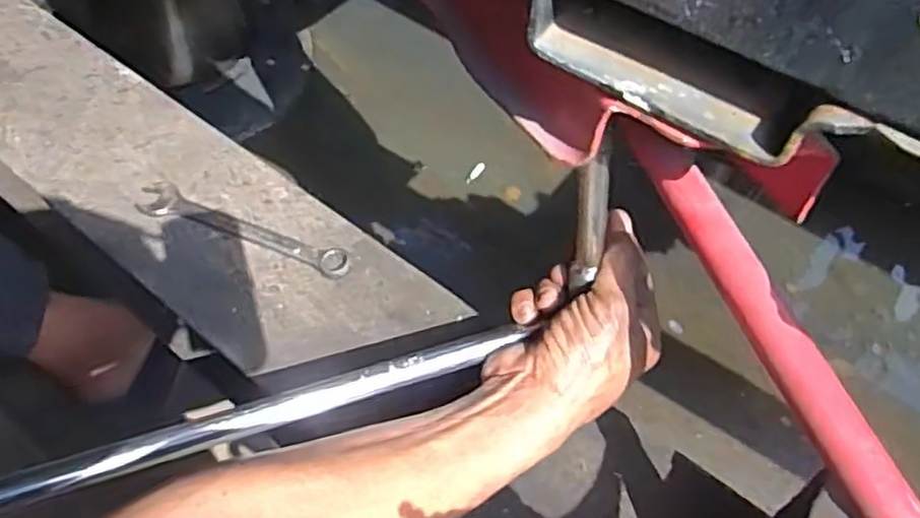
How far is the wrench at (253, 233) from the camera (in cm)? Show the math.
Opposite edges: (143, 191), (350, 262)
Physical size across the view ≈ 15.6 cm
Apparent size = √((350 - 143)² + (262 - 191)²) = 219 px
Focal length ≈ 740 px
Depth = focal length · physical size / apparent size = 740 · 15.6 / 219 = 52.7 cm
